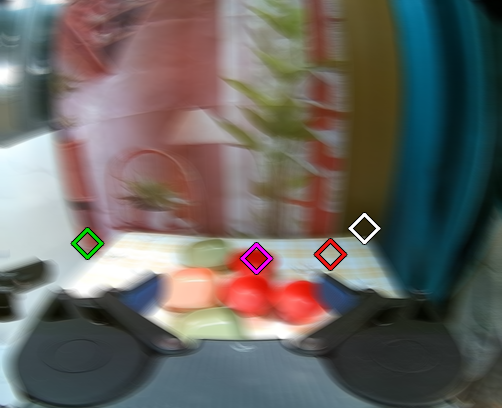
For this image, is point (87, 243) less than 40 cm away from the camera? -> No.
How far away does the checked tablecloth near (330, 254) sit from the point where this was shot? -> 70.2 cm.
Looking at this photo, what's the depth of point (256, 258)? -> 65.4 cm.
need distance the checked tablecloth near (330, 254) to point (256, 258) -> 24.3 cm.
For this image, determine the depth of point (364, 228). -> 87.6 cm.
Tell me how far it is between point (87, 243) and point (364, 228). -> 139.0 cm.
